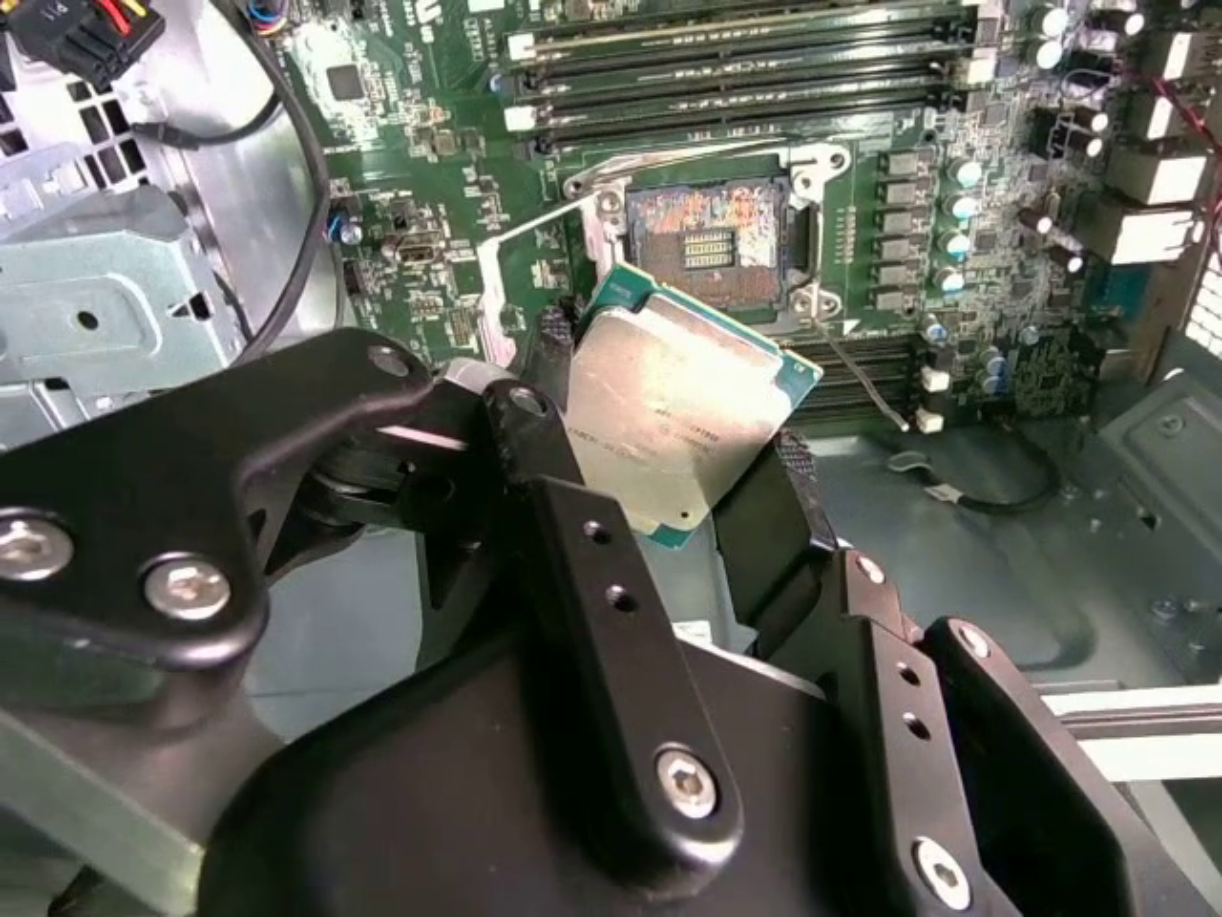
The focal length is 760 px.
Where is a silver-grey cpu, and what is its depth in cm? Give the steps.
Location: (669, 405)
Edge pixels: (571, 362), (752, 461)
Apparent size = √((752 - 571)² + (461 - 362)²) = 206 px
True size ≈ 4.2 cm
Distance from the camera = focal length · true size / apparent size = 760 · 4.2 / 206 = 15.5 cm
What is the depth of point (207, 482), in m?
0.072
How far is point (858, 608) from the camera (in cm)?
11.0
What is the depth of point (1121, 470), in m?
0.264
